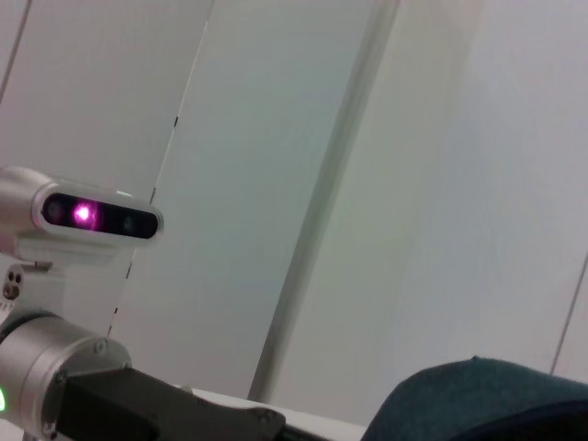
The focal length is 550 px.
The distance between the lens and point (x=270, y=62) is 112.6 cm.
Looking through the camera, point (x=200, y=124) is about 110.6 cm away.
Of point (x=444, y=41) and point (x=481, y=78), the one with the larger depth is point (x=444, y=41).
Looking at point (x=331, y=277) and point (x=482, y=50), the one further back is point (x=331, y=277).
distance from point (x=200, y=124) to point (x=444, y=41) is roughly 48.5 cm
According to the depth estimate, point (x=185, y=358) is 109.6 cm from the camera.
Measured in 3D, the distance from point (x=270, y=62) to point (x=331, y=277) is 45.2 cm.
